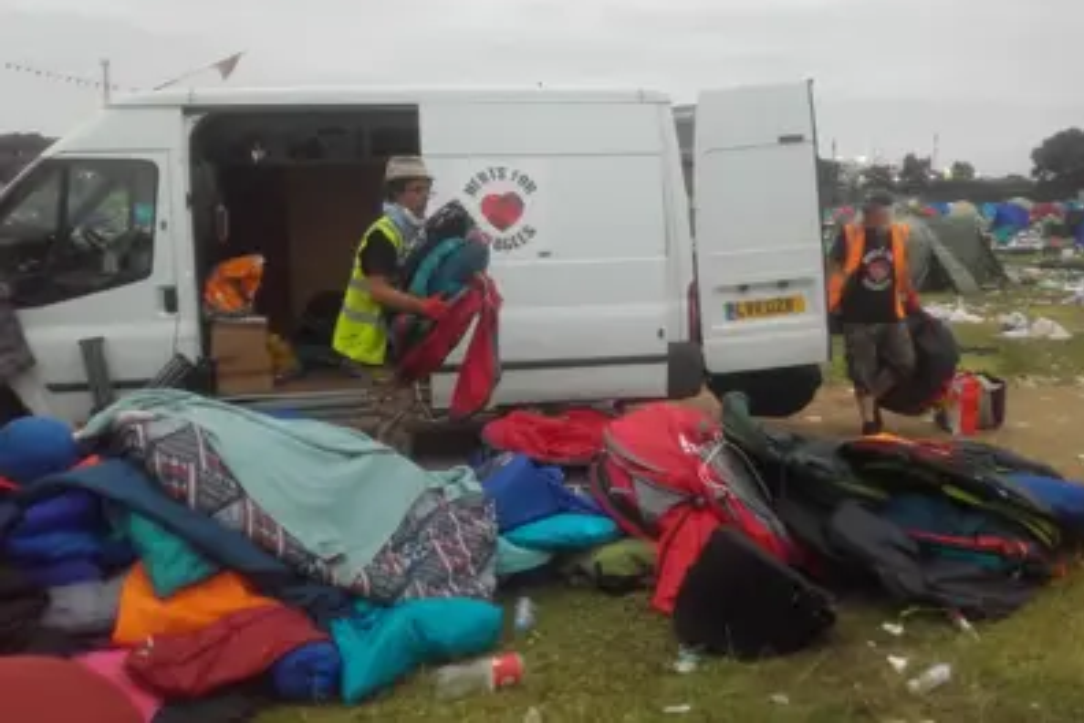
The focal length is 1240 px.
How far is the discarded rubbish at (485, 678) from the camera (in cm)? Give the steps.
Endpoints: (434, 686), (524, 665)
Physical span ≈ 32.7 cm
Span in the image = √((524 - 434)² + (686 - 665)²) = 92 px
Distance = focal length × physical span / span in the image = 1240 × 32.7 / 92 = 440.7 cm
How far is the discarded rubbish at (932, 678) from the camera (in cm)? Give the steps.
Endpoints: (909, 690), (951, 666)
Physical span ≈ 17.1 cm
Span in the image = √((951 - 909)² + (690 - 666)²) = 48 px
Distance = focal length × physical span / span in the image = 1240 × 17.1 / 48 = 441.8 cm
